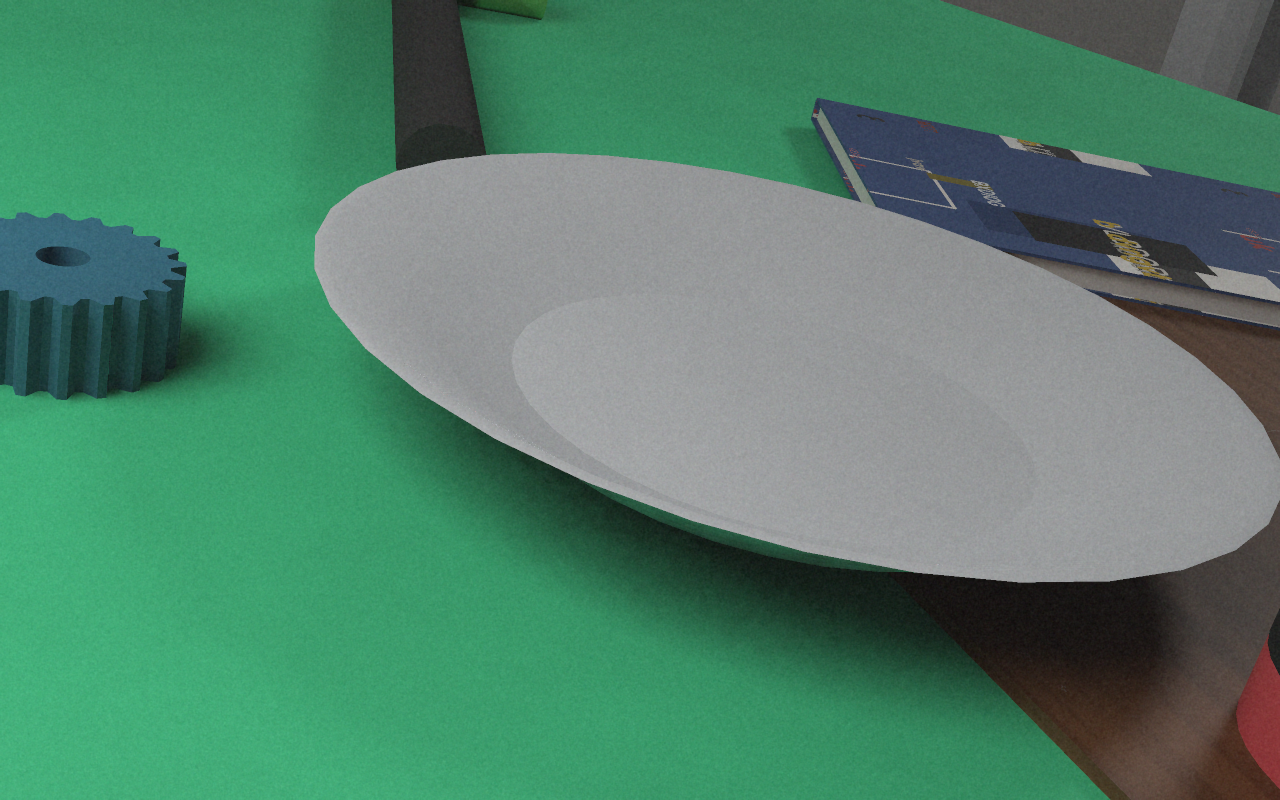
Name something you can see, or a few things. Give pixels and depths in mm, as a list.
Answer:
- plate [797,369]: 364 mm

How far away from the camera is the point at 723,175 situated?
0.423 metres

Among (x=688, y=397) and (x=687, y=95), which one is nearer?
(x=688, y=397)

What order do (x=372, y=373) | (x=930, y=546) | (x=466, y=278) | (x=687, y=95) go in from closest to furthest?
1. (x=930, y=546)
2. (x=372, y=373)
3. (x=466, y=278)
4. (x=687, y=95)

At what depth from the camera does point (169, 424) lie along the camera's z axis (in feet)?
0.958

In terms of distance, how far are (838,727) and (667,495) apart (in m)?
0.062

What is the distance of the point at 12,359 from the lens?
29.0 cm

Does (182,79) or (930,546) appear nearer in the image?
(930,546)

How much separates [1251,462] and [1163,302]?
0.176 m

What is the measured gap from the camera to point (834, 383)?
0.361m

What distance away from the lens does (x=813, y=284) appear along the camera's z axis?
15.98 inches

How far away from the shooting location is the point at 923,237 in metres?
0.417

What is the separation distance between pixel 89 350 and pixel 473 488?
0.249ft

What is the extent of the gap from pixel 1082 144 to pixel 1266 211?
0.373 ft

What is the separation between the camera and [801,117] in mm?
624

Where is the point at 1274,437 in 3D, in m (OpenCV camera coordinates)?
(0.163, 0.010, 0.403)

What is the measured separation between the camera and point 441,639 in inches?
9.78

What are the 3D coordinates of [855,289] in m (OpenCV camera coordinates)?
(0.056, -0.029, 0.406)
